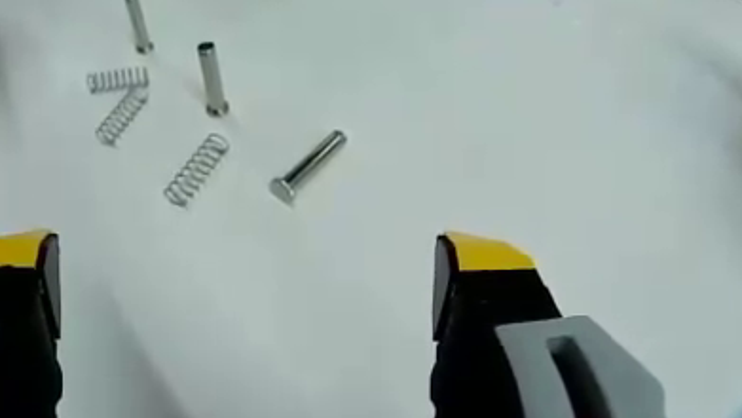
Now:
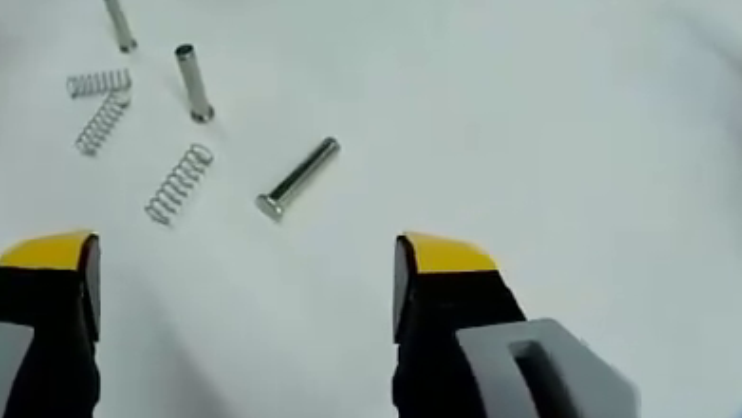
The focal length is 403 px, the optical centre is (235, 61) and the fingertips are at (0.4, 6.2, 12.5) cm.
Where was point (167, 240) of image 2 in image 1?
[185, 221]
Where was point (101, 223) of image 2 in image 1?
[120, 206]
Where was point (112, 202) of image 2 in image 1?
[130, 187]
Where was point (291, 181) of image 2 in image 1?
[302, 167]
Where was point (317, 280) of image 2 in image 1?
[328, 257]
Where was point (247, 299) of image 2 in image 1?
[262, 274]
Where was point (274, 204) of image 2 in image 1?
[287, 187]
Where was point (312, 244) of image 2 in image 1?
[322, 227]
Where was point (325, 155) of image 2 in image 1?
[333, 145]
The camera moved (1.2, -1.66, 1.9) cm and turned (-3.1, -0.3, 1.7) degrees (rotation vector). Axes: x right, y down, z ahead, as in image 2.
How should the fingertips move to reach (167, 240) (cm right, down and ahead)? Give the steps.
In image 1: (185, 221)
Lens distortion: too large to triangulate
Depth ~ 20.1 cm
Right of the camera ~ -3.7 cm
Down from the camera ~ 9.7 cm
Offset = (right, down, depth) - fingertips = (-3.7, 9.7, 20.1) - (0.4, 6.2, 12.5) = (-4.1, 3.5, 7.6) cm
Between the fingers? no
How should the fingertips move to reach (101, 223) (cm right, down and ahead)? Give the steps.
In image 1: (120, 206)
Lens distortion: too large to triangulate
Depth ~ 21.3 cm
Right of the camera ~ -7.8 cm
Down from the camera ~ 9.5 cm
Offset = (right, down, depth) - fingertips = (-7.8, 9.5, 21.3) - (0.4, 6.2, 12.5) = (-8.2, 3.3, 8.8) cm
Between the fingers? no
